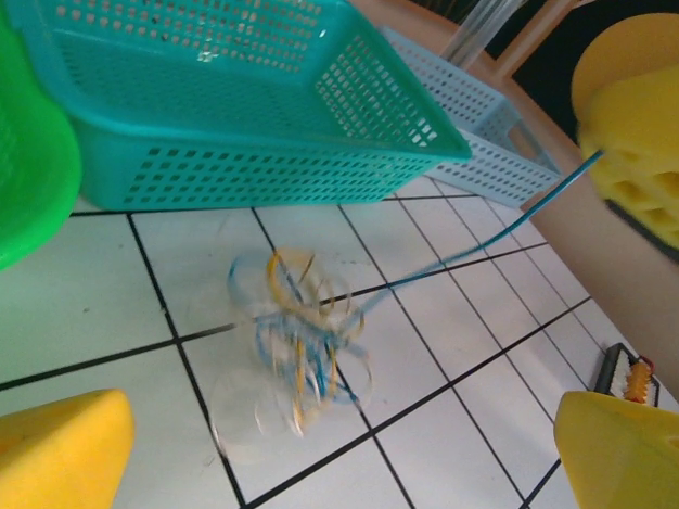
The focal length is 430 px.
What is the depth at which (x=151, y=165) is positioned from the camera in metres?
0.24

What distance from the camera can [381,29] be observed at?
586 mm

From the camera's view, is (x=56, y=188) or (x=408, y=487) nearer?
(x=56, y=188)

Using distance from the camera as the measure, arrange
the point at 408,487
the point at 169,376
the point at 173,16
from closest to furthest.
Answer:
the point at 169,376 → the point at 408,487 → the point at 173,16

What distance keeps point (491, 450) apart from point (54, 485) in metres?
0.34

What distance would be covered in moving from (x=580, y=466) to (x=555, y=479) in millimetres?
334

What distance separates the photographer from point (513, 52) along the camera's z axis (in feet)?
2.43

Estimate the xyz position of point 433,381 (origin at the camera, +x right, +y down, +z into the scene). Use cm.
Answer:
(7.6, 10.4, 34.9)

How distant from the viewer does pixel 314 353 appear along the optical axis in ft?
0.99

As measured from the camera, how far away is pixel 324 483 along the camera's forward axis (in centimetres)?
24.9

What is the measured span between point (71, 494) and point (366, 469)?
22.6cm

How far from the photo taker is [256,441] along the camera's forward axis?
24.4cm

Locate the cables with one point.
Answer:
(300, 341)

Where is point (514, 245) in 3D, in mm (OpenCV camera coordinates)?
(242, -12, 594)

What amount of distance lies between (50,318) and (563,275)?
626mm

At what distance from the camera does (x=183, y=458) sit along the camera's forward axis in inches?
8.59

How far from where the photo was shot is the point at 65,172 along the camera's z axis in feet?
0.55

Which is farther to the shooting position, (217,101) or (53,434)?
(217,101)
